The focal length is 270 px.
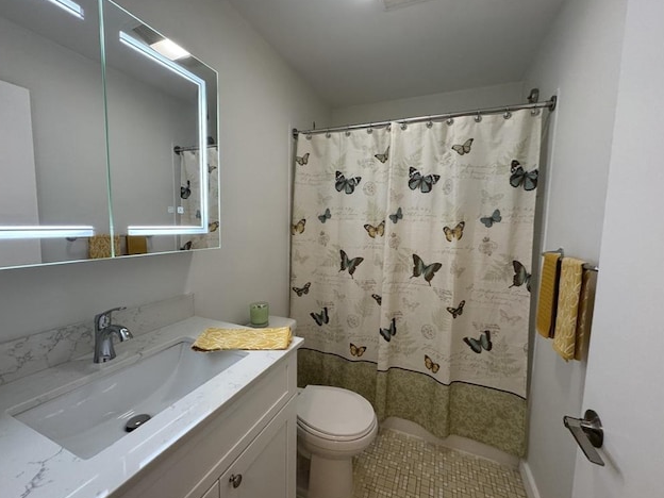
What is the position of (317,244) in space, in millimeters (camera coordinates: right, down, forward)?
(-105, -37, 1966)

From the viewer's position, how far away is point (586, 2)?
1077 millimetres

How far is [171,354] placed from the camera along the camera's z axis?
102 centimetres

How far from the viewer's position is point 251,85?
155 cm

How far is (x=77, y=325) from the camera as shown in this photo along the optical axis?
88 cm

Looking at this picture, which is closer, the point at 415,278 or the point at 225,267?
the point at 225,267

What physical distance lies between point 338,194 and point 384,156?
0.39 m

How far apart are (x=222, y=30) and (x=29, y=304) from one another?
1427mm

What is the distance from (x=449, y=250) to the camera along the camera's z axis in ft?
5.31

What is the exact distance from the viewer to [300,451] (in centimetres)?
144

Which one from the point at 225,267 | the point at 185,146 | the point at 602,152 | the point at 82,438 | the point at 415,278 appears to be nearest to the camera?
the point at 82,438

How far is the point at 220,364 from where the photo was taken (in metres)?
0.98

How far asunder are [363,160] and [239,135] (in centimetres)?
79

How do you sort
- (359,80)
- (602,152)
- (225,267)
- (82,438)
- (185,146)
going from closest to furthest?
(82,438) → (602,152) → (185,146) → (225,267) → (359,80)

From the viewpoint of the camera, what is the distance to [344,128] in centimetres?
184

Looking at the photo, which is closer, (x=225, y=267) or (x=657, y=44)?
(x=657, y=44)

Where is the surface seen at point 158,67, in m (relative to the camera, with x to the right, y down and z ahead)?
(-0.68, -0.71, 1.05)

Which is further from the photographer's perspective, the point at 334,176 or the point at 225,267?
the point at 334,176

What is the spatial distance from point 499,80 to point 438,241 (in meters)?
1.39

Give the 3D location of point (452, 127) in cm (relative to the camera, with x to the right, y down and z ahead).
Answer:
(71, -72, 159)

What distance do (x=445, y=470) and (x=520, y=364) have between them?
0.76 metres

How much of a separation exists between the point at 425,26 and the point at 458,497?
255cm

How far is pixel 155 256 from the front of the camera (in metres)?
1.11
